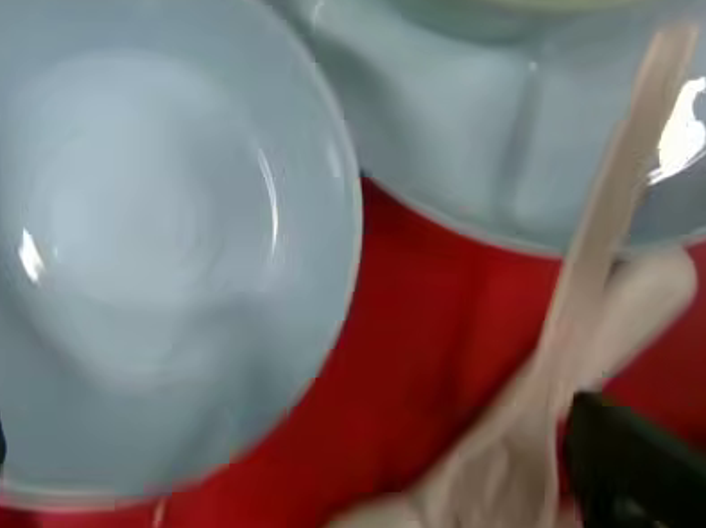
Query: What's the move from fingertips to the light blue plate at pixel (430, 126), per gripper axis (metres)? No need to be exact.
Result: 0.04 m to the right, 0.02 m up and 0.09 m forward
